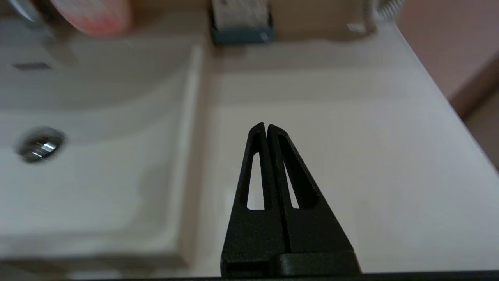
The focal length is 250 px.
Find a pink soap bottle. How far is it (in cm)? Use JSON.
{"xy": [99, 16], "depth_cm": 39.3}
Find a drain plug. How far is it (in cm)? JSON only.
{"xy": [42, 141], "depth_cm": 43.8}
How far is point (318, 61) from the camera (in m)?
0.453
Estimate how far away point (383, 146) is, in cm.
34.9
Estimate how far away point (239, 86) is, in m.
0.430
